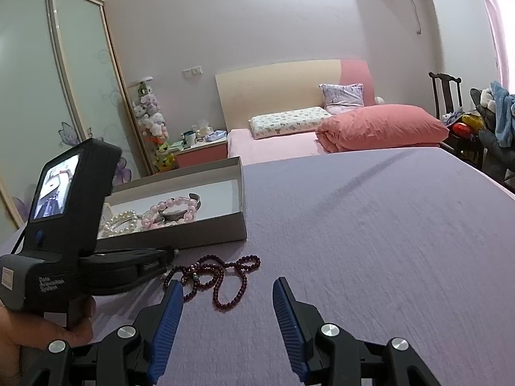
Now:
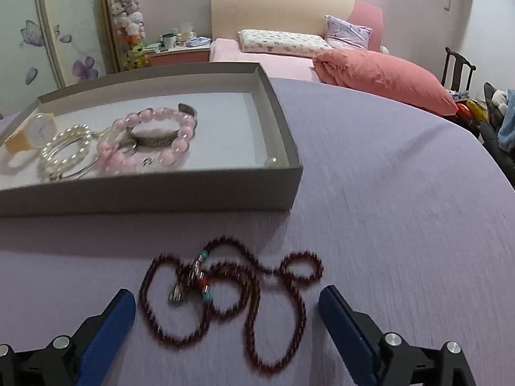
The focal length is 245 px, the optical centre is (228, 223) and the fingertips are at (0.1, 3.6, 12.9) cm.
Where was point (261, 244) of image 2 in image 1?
[228, 256]
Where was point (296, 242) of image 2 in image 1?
[247, 253]
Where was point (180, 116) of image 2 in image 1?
[188, 200]
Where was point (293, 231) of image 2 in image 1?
[247, 248]
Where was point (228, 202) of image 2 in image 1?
[211, 239]
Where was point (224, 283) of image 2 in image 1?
[206, 273]
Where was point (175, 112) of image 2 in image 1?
[186, 198]
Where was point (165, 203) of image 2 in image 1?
[178, 243]
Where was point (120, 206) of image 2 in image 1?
[155, 247]
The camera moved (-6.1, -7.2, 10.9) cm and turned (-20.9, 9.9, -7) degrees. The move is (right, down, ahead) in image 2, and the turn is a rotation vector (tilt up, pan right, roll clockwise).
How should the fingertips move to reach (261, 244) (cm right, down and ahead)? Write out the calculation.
In image 1: (228, 256)
Lens distortion: small
Without the rotation = (228, 256) rotated by (20.9, -9.9, 7) degrees = (186, 162)
Shift in y = 162 - 244 = -82 px
Pixels from centre = 162 - 223 = -61 px
Depth = (focal length · move down - pixels from centre · move ahead) / shift = (245 · (-7.2) - (-61) · 10.9) / (-82) = (-1764 - (-664.9)) / (-82) = -1099.1 / (-82) = 13.4 cm
Right of the camera = (x - centre x) · depth / focal length = (261 - 228) · 13.4 / 245 = 1.8 cm
Down from the camera = (y - centre y) · depth / focal length = (244 - 223) · 13.4 / 245 = 1.1 cm
Offset = (right, down, depth) - fingertips = (1.8, 1.1, 13.4) - (0.1, 3.6, 12.9) = (1.7, -2.5, 0.5) cm
Between the fingers? no
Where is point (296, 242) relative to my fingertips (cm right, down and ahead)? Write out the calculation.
In image 1: (247, 253)
Lens distortion: small
Without the rotation = (247, 253) rotated by (20.9, -9.9, 7) degrees = (206, 162)
Shift in x = 206 - 296 = -90 px
Pixels from centre = 206 - 228 = -22 px
Depth = (focal length · move right - pixels from centre · move ahead) / shift = (245 · (-6.1) - (-22) · 10.9) / (-90) = (-1494.5 - (-239.8)) / (-90) = -1254.7 / (-90) = 13.9 cm
Right of the camera = (x - centre x) · depth / focal length = (296 - 228) · 13.9 / 245 = 3.9 cm
Down from the camera = (y - centre y) · depth / focal length = (242 - 223) · 13.9 / 245 = 1.1 cm
Offset = (right, down, depth) - fingertips = (3.9, 1.1, 13.9) - (0.1, 3.6, 12.9) = (3.8, -2.5, 1.0) cm
Between the fingers? no
